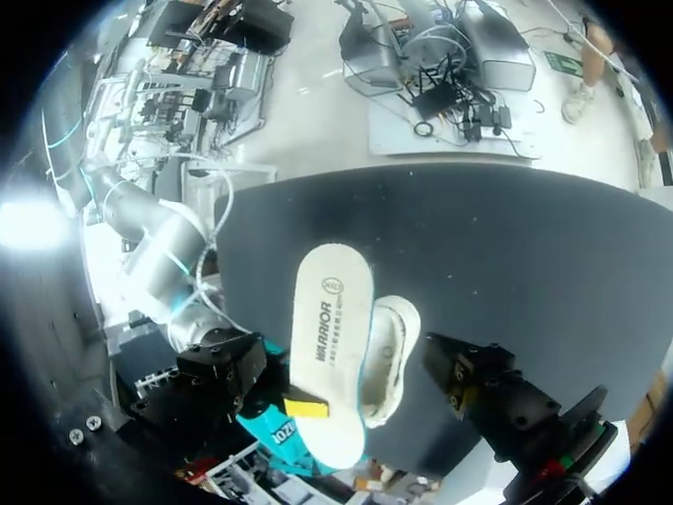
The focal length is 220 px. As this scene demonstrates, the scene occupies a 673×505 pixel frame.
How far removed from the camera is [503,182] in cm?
19.5

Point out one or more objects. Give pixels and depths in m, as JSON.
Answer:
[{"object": "shoe", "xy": [394, 352], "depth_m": 0.261}]

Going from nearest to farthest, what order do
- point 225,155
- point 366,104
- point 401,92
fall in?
1. point 401,92
2. point 366,104
3. point 225,155

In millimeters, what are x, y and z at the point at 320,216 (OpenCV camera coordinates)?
(-37, -70, 357)

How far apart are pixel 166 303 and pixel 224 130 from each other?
2.14m

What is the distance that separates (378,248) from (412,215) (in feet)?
0.23

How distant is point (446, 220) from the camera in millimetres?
246

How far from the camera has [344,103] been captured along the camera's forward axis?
1039mm

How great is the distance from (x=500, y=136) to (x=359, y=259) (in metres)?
0.86

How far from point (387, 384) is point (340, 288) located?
17.6 cm

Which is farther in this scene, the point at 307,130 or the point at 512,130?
the point at 307,130

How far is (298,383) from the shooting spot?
181mm

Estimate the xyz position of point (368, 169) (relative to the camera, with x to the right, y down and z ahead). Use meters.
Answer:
(0.036, -0.125, 0.292)

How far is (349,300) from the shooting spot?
0.15 meters

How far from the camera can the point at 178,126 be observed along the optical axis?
195.4 cm

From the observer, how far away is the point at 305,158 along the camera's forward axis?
4.139 ft

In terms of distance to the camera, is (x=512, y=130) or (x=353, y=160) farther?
(x=353, y=160)

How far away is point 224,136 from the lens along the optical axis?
5.557 ft
